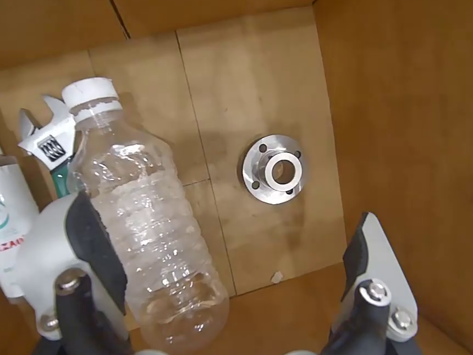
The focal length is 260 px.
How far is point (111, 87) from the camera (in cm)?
15.9
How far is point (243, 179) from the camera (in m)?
0.212
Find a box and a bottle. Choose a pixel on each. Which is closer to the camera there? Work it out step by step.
Box: pixel (436, 72), depth ≈ 12.5 cm
Bottle: pixel (148, 227), depth ≈ 15.9 cm
Depths: 12.5 < 15.9
Closer: box
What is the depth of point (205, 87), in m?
0.199
